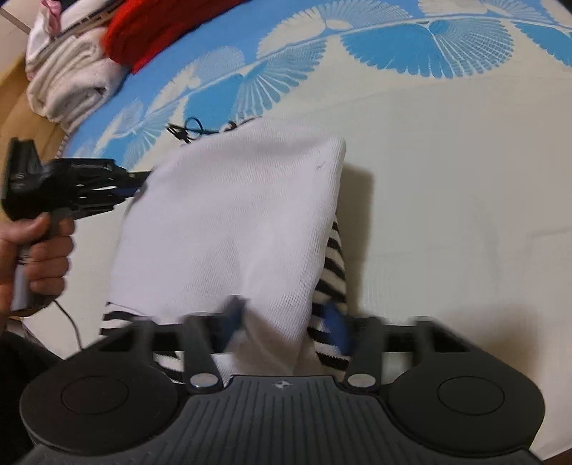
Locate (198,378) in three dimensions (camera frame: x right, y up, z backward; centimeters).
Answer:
(-2.0, -3.3, -5.6)

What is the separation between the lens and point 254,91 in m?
0.34

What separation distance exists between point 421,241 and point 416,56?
0.770 ft

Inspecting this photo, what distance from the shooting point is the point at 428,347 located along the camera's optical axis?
67 millimetres

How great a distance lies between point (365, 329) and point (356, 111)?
0.773ft

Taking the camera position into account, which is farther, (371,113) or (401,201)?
(371,113)

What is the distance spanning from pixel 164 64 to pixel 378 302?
80.0 cm

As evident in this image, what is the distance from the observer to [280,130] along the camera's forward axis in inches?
6.62

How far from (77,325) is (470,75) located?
70.2cm

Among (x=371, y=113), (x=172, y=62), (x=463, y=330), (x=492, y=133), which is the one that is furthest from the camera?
(x=172, y=62)

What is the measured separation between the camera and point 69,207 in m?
0.22

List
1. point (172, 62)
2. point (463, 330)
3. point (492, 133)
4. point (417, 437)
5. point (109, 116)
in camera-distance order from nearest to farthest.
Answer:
point (417, 437) → point (463, 330) → point (492, 133) → point (172, 62) → point (109, 116)

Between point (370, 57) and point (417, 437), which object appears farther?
point (370, 57)

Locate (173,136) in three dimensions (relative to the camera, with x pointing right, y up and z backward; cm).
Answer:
(-18.6, 17.6, -40.1)

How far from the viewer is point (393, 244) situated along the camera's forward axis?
0.19m

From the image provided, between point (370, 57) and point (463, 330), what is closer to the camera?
point (463, 330)

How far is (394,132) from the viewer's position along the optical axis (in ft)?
0.72

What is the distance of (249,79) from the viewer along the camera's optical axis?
0.36 meters

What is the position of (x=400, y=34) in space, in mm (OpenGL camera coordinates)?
(157, 278, -257)

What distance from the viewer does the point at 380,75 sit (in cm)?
25.1

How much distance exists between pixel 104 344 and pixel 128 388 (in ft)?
0.09

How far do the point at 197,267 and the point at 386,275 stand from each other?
0.437 feet

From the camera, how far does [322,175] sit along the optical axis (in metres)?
0.15
